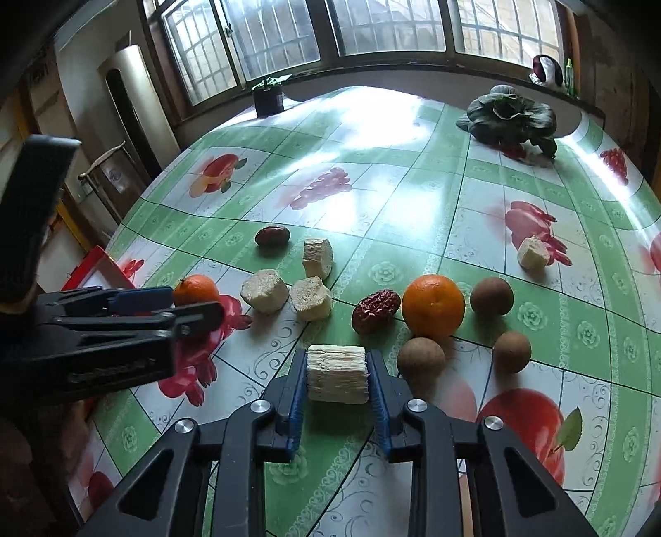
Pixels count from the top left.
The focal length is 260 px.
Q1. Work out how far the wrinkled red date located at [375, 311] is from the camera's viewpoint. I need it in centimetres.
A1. around 13.2 centimetres

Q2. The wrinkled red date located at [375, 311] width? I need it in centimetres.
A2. around 1.9 centimetres

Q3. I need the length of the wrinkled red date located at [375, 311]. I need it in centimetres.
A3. around 3.0 centimetres

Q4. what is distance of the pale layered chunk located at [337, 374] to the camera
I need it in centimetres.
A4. around 10.5 centimetres

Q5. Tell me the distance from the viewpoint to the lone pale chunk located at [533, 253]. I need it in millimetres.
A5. around 133 millimetres

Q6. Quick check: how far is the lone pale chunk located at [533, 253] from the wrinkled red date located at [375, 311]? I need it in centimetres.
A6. around 12.1 centimetres

